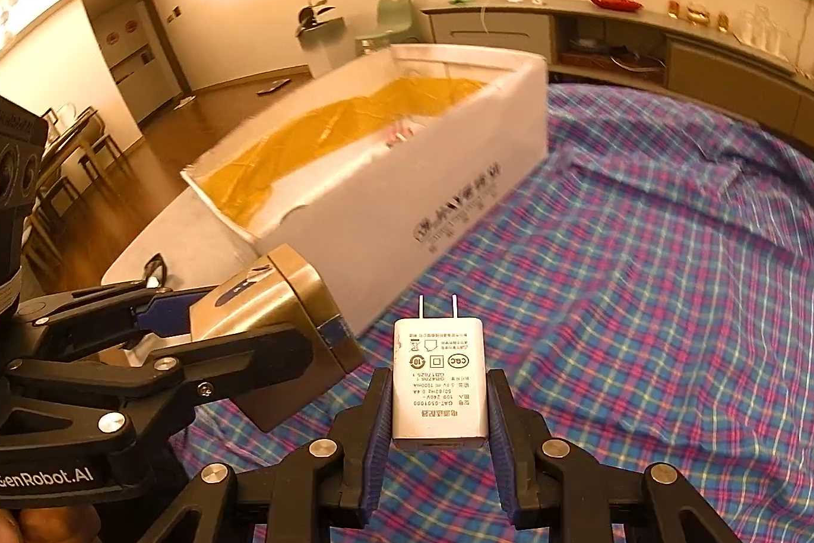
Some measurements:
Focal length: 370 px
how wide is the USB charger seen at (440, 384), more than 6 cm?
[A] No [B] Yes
A
